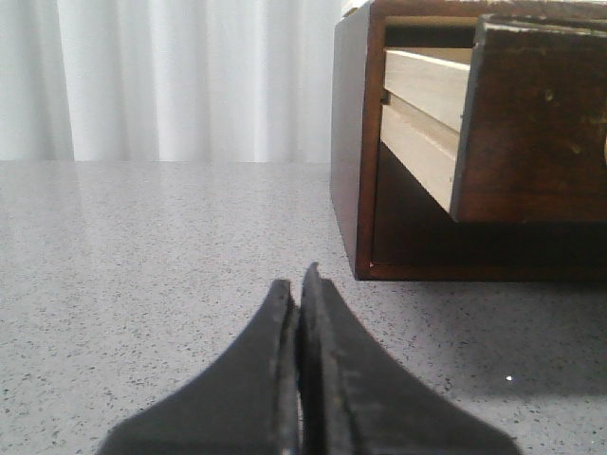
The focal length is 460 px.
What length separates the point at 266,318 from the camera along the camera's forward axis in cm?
10.0

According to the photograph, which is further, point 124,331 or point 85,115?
point 85,115

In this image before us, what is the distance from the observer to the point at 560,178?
0.615 feet

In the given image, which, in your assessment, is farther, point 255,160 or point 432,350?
point 255,160

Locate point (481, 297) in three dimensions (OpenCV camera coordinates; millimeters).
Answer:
(134, 68, 353)

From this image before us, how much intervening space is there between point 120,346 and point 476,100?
247 millimetres

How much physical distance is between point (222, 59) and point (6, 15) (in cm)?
32.8

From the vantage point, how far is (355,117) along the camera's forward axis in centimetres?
37.1

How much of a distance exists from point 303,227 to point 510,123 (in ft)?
1.075

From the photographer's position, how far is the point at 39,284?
367 mm

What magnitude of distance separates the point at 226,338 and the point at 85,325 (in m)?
0.097

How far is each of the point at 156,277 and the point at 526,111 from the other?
303mm

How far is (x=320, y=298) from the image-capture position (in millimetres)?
108

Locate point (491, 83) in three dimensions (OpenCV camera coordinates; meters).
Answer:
(0.070, -0.046, 0.174)

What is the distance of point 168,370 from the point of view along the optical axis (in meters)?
0.269

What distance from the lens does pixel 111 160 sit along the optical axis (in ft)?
2.568

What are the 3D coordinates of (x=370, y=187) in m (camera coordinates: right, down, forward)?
(0.050, -0.015, 0.351)

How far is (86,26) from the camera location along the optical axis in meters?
0.711

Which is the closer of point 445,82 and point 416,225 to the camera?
point 445,82

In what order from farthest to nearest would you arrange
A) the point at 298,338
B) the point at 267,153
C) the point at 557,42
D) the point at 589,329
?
1. the point at 267,153
2. the point at 589,329
3. the point at 557,42
4. the point at 298,338

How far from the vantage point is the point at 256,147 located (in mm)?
786

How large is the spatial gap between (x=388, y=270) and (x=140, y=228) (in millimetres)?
266

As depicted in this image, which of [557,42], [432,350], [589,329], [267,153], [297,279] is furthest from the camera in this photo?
[267,153]
